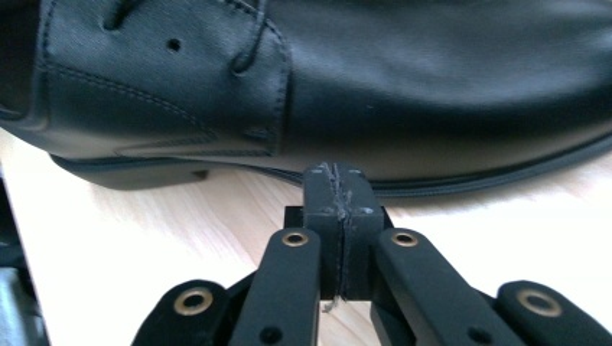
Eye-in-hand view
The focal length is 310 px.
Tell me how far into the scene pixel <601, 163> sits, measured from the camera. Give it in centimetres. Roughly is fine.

13

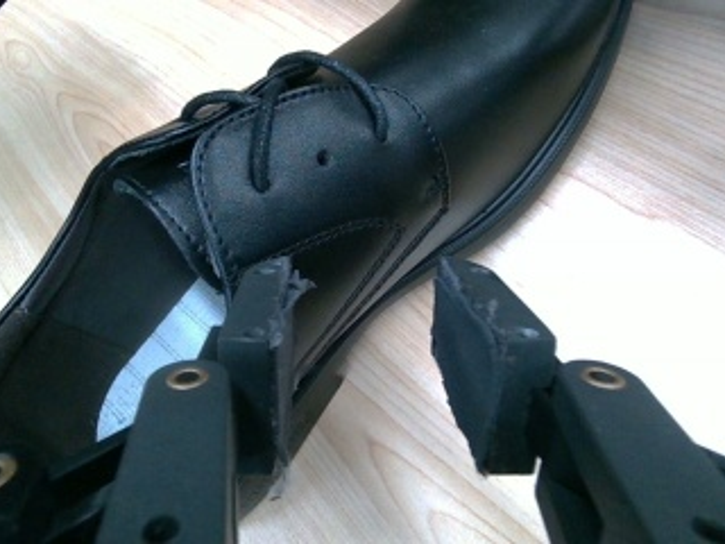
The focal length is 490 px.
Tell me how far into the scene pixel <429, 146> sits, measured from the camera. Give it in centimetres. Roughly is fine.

14

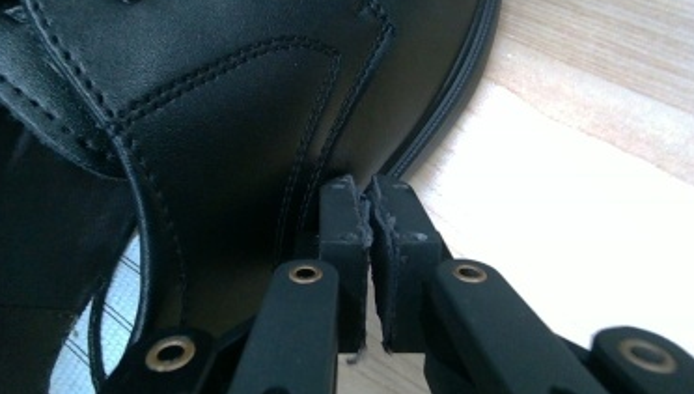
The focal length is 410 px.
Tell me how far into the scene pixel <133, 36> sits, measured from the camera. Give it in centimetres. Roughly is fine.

6

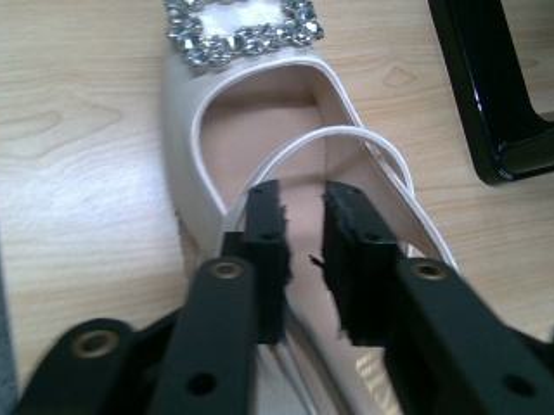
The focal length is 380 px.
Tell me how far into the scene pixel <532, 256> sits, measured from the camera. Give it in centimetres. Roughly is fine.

22

